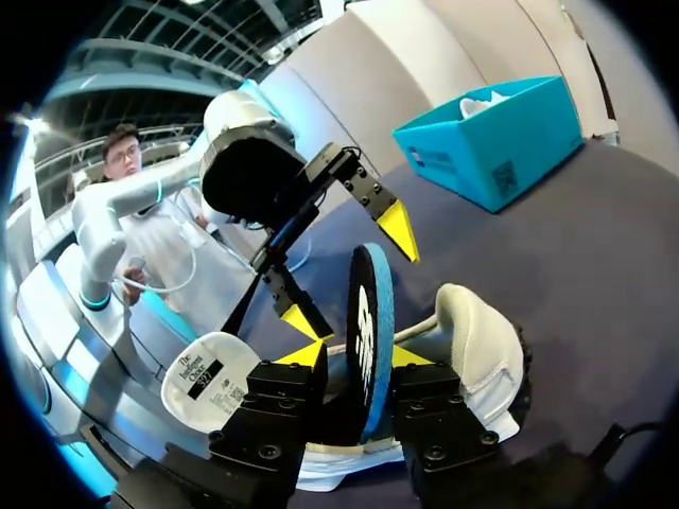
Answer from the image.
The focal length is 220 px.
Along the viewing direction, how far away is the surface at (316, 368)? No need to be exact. ~0.09 metres
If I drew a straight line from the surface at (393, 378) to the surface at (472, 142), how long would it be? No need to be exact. ~0.27 metres
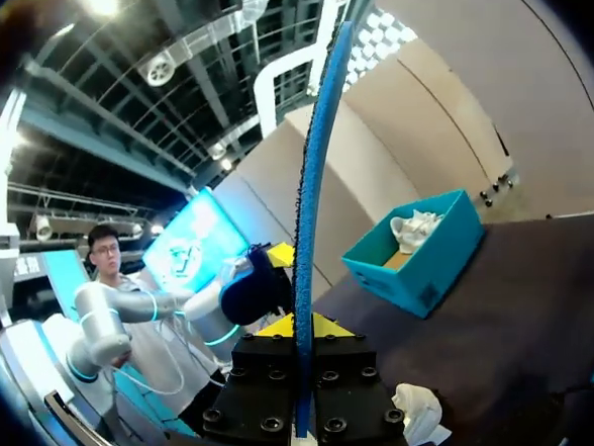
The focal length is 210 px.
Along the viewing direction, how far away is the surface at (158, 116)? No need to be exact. ~4.00 metres
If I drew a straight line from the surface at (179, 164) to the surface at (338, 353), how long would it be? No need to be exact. ~7.21 metres
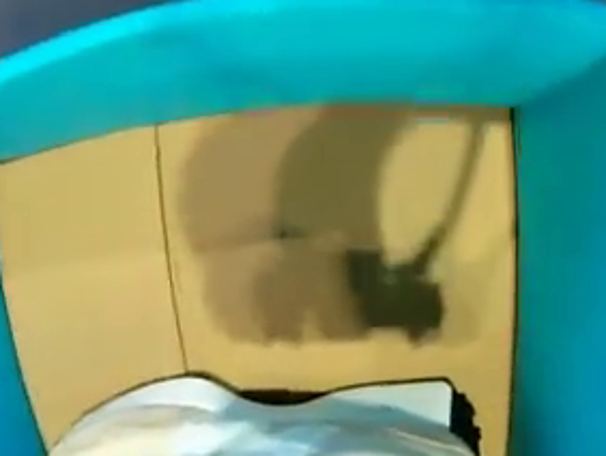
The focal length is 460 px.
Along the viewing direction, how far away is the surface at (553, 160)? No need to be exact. ~0.20 metres
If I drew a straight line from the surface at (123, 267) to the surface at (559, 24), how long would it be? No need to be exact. ~0.26 metres
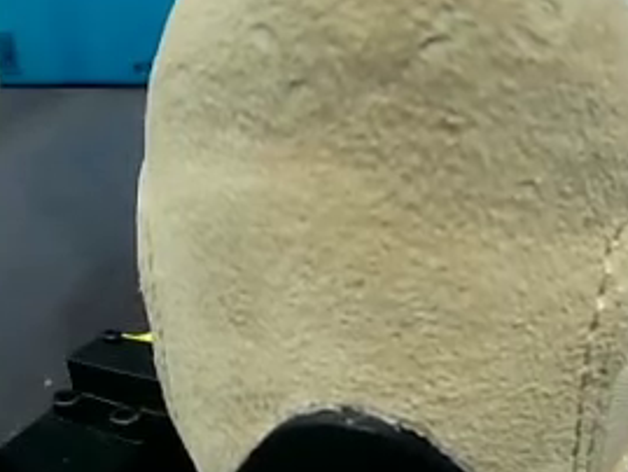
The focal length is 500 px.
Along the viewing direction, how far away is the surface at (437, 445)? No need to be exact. ~0.05 metres
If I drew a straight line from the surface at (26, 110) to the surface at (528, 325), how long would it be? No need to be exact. ~0.47 metres
